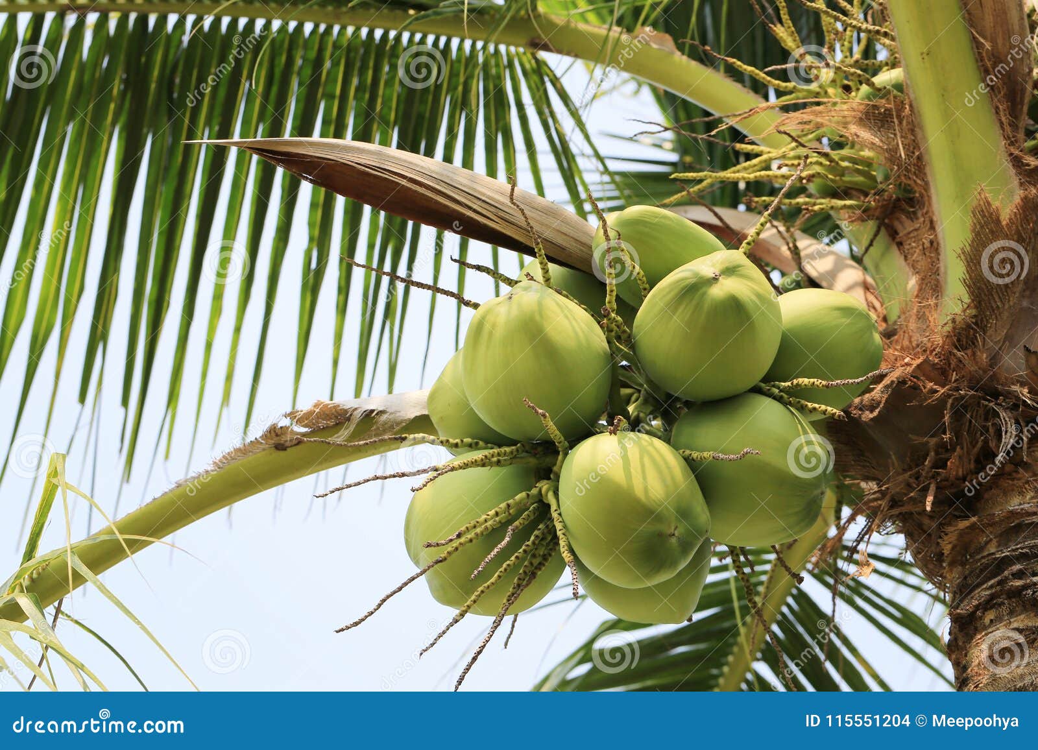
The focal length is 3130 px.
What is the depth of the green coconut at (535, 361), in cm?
309.9
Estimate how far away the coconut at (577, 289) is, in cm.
329.2
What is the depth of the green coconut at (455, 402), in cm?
323.9
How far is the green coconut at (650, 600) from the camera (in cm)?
319.0
